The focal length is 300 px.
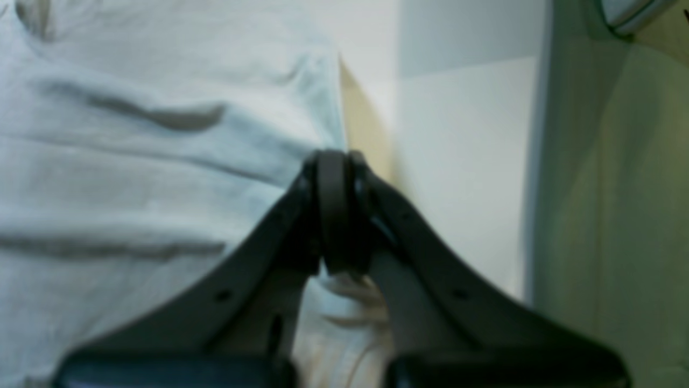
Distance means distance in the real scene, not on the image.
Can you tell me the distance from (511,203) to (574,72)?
0.384 feet

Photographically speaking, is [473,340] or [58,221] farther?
[58,221]

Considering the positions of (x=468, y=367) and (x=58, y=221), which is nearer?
(x=468, y=367)

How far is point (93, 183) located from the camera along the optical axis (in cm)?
14.6

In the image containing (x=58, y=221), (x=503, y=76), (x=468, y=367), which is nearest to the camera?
(x=468, y=367)

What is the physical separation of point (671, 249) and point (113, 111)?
1.147 ft

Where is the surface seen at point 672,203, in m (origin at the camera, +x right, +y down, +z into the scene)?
(0.224, 0.006, 0.198)

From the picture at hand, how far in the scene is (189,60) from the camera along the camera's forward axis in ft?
0.591

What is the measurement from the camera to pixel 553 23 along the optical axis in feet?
0.730

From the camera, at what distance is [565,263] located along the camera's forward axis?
0.584ft

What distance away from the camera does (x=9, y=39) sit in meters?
0.167

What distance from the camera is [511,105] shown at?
0.202 m

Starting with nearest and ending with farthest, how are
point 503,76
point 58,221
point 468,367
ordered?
point 468,367, point 58,221, point 503,76

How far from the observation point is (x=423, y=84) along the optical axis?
196 mm

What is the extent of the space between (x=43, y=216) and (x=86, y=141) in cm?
4.2

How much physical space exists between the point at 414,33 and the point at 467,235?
14.2 centimetres

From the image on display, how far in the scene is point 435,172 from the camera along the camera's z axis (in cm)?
18.3

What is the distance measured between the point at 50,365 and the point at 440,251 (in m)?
0.182

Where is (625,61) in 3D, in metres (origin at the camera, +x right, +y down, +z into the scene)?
(0.215, -0.102, 0.223)

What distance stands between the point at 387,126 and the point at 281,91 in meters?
0.068

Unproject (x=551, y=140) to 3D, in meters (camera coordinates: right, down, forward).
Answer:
(0.139, -0.036, 0.197)

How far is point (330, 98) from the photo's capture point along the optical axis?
0.545 ft

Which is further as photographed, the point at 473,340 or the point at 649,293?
the point at 649,293
